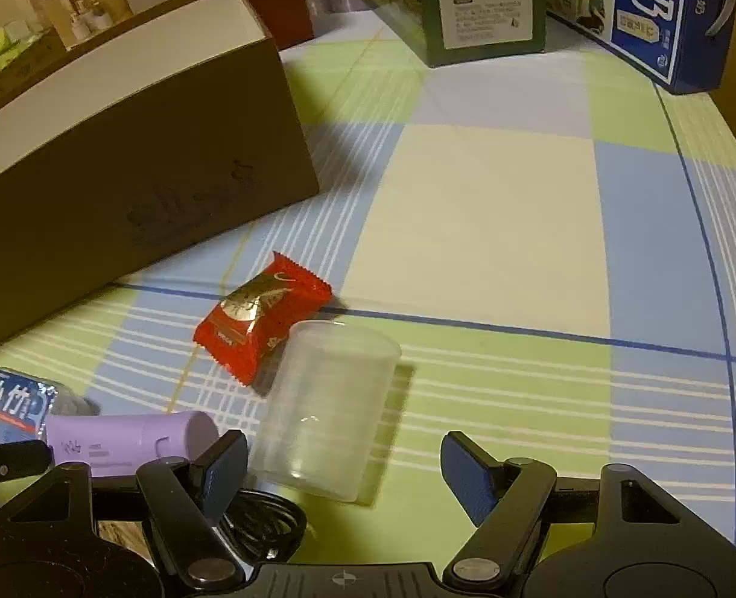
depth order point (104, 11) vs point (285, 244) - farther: Point (104, 11).
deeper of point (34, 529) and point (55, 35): Point (55, 35).
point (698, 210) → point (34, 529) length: 357 mm.
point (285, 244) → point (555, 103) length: 251 mm.
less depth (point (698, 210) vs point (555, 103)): Point (698, 210).
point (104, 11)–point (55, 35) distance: 895 mm.
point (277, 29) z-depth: 444 mm.
